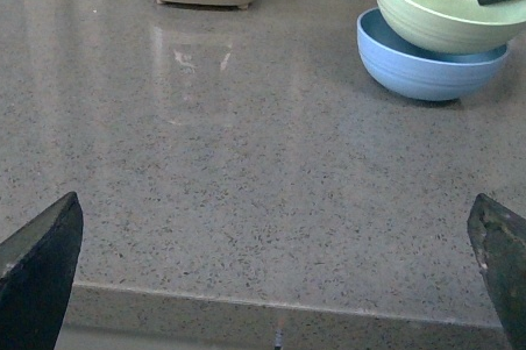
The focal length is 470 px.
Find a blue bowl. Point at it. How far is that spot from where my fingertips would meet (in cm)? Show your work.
Where the fingertips would meet: pixel (268, 210), depth ~ 10.2 cm
Blue bowl: pixel (412, 71), depth ~ 38.7 cm
Forward = object depth - fingertip depth = 38.7 - 10.2 = 28.5 cm
Right of the fingertips ~ 14.5 cm
Down from the fingertips ~ -5.6 cm
Straight-line distance = sqrt(forward**2 + right**2 + down**2) = sqrt(28.5**2 + 14.5**2 + (-5.6)**2) = 32.5 cm
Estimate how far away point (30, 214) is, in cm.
29.2
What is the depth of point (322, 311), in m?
0.244
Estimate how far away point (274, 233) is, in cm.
28.7
